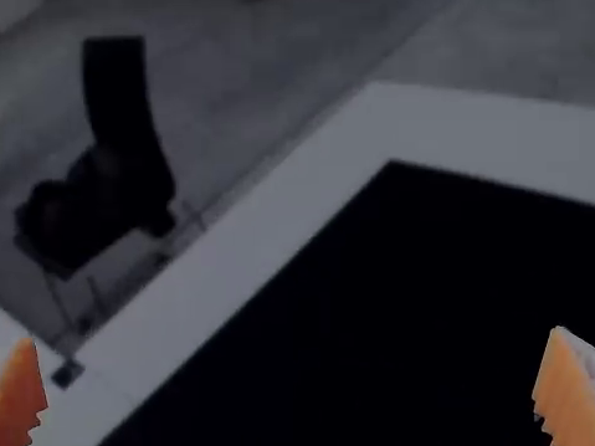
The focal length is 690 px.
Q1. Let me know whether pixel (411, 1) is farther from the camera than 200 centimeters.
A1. Yep.

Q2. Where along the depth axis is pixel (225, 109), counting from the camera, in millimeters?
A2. It's about 3368 millimeters away.

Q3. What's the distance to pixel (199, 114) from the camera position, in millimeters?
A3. Its depth is about 3418 millimeters.

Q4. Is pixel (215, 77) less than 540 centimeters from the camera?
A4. Yep.

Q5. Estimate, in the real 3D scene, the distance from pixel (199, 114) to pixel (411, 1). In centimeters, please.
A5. Estimated: 144.9 centimeters.

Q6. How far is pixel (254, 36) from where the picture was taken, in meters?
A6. Around 4.110 meters.

